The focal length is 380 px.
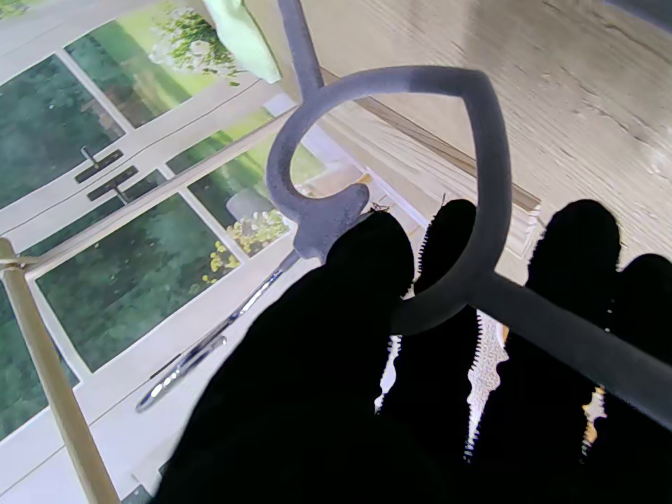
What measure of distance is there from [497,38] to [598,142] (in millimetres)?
77

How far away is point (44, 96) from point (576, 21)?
0.78 m

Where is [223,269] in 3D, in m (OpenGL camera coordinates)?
(-0.149, -0.024, -0.538)

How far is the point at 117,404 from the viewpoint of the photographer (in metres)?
0.47

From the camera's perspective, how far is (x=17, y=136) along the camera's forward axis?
2.081 feet

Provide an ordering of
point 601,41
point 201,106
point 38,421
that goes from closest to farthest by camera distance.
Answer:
point 601,41 < point 38,421 < point 201,106

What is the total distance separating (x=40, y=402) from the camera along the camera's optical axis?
1.569 feet

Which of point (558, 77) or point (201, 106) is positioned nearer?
point (558, 77)

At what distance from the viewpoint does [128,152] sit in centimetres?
61.9

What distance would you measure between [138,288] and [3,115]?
0.39 metres

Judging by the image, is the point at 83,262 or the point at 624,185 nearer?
the point at 624,185

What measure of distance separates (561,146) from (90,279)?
554 millimetres

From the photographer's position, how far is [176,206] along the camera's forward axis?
1.885 feet

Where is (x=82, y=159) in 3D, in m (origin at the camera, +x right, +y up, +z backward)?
(-0.375, 0.138, -0.615)

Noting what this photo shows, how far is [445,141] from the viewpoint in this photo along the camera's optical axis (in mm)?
294

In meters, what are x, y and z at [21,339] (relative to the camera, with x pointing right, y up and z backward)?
(-0.383, -0.107, -0.510)

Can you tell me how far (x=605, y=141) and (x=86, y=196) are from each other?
63.9cm

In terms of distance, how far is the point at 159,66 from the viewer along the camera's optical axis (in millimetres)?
690

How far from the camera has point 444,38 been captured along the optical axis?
0.22 meters

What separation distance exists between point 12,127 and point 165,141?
232 millimetres

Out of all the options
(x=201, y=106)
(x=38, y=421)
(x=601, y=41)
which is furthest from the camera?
(x=201, y=106)

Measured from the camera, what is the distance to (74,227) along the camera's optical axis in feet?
1.87

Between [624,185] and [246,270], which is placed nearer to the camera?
[624,185]
